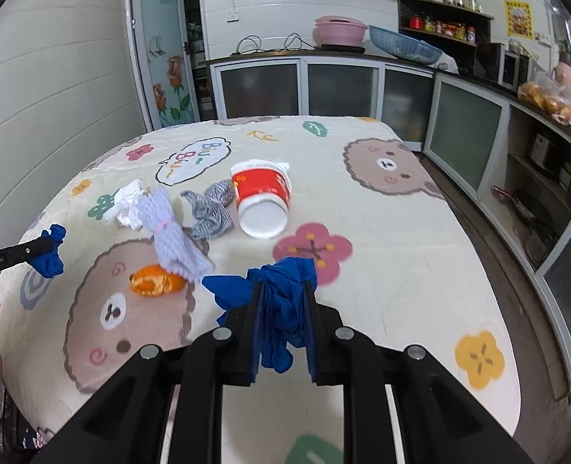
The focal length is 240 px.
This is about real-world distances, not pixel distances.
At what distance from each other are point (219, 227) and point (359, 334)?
21.8 centimetres

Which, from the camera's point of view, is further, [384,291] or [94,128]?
[94,128]

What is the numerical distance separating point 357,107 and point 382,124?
0.83 meters

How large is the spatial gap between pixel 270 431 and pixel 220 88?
4.625 feet

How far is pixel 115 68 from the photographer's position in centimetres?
113.9

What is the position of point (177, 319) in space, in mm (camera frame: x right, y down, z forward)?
(-100, 82, 195)

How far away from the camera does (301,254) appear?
9.92 inches

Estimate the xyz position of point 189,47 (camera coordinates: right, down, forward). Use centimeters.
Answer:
(-98.9, -189.4, 176.4)

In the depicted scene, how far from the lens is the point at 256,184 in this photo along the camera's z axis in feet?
0.85

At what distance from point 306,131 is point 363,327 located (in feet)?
1.47

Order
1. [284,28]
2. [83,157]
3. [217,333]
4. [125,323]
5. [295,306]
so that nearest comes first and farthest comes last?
[217,333]
[295,306]
[125,323]
[83,157]
[284,28]

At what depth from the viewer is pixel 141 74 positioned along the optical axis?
1427 mm

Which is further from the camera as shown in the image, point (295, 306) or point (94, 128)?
point (94, 128)

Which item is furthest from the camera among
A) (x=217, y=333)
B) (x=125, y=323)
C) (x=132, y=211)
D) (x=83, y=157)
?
(x=83, y=157)

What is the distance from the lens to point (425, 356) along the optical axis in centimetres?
6.2

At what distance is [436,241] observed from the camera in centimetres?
25.3

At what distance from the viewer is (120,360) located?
0.15 metres

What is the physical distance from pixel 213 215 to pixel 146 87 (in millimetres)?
2083

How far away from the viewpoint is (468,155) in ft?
3.18

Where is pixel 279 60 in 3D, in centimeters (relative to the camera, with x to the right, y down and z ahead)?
(-2.8, -90.6, 102.8)

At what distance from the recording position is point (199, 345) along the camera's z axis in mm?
70

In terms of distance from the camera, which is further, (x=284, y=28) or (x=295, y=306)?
(x=284, y=28)

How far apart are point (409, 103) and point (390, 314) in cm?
153.0
